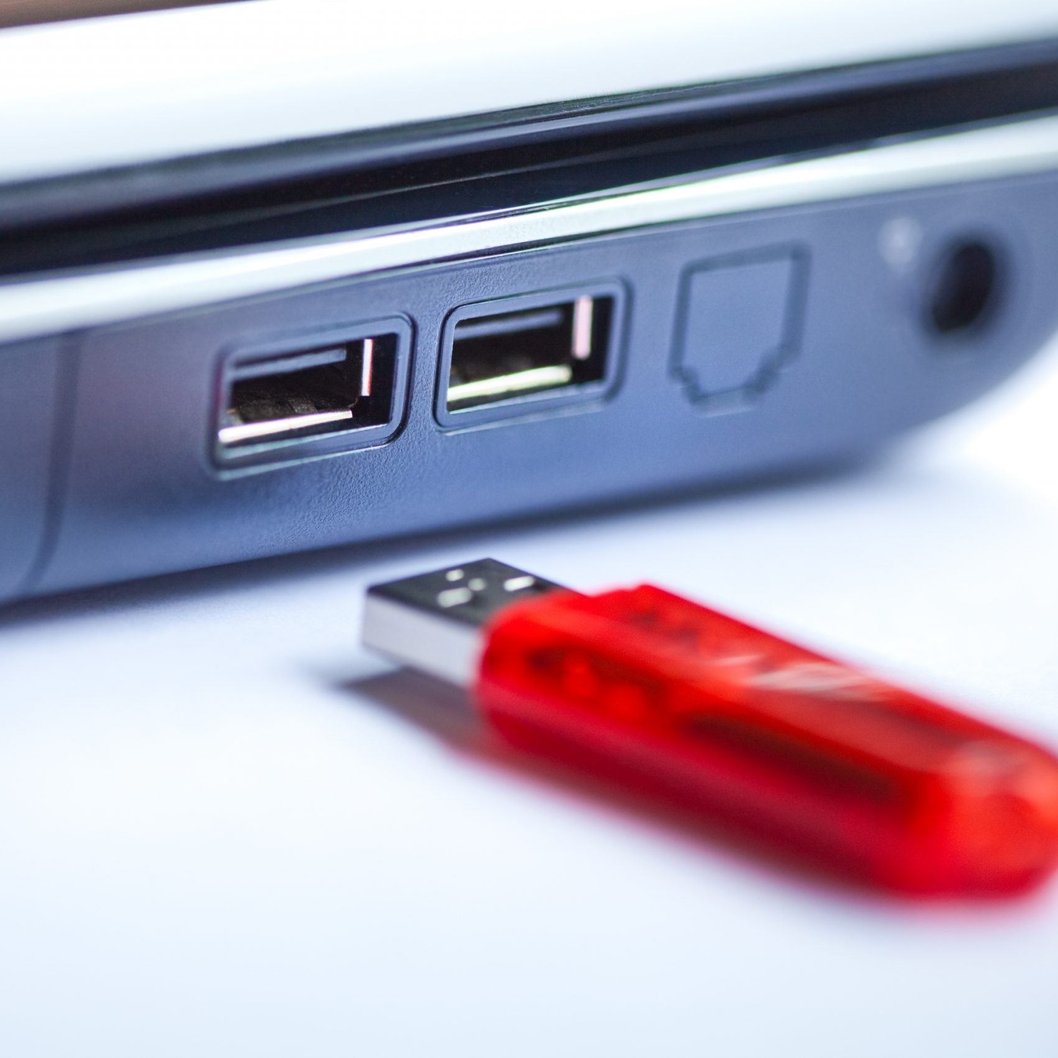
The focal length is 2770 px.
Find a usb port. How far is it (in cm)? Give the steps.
Location: (309, 398)
Edge pixels: (216, 426), (396, 375)
Size in pixels = sqrt((396 - 216)^2 + (426 - 375)^2) = 187 px
Actual size: about 1.2 cm
Depth = focal length * actual size / size in pixels = 2770 * 1.2 / 187 = 17.8 cm
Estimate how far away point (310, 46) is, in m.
0.168
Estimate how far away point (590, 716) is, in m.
0.150
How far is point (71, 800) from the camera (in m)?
0.153
